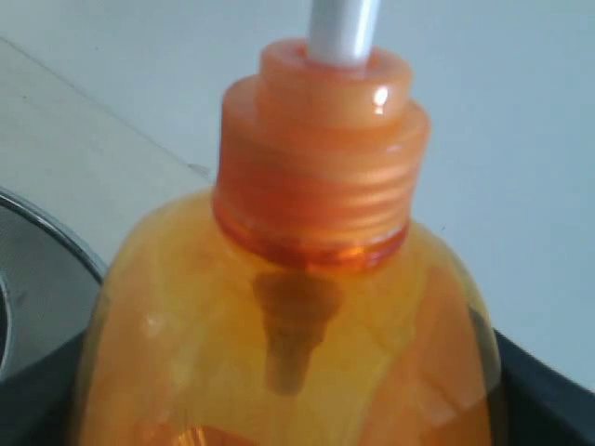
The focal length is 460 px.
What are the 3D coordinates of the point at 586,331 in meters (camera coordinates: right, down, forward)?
(0.260, 0.114, 0.414)

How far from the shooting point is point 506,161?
362 millimetres

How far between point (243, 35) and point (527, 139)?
0.235m

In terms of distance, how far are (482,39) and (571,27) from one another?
0.055 metres

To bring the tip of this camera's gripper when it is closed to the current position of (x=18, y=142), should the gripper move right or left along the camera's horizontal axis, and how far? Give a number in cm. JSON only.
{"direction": "left", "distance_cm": 21.6}

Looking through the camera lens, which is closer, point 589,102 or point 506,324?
point 589,102

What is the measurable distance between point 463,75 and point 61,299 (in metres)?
0.298

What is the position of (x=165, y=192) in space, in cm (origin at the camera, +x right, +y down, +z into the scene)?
(-11.5, -1.0, 40.7)

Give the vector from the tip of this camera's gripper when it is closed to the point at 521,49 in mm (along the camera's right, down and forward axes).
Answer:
(158, -140, 203)

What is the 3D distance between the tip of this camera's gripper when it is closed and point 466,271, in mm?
328

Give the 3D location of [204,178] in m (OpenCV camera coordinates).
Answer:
(-0.089, -0.024, 0.446)

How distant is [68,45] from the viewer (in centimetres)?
41.5

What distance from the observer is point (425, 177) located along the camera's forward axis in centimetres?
38.4

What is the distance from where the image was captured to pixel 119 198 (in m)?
0.374

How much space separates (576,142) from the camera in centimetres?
34.3

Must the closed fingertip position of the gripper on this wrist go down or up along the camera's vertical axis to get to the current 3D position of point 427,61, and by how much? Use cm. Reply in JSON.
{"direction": "up", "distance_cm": 13.7}

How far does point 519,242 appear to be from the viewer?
0.391m

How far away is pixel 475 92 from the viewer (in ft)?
1.127

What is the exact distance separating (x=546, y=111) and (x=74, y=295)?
0.330 metres

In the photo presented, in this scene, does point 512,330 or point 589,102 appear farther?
point 512,330

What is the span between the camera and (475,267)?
412 mm

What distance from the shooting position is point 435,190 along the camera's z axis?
0.387m

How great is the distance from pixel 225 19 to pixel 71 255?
0.233 m

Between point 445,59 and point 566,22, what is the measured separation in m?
0.078

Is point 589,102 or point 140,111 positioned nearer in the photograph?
point 589,102
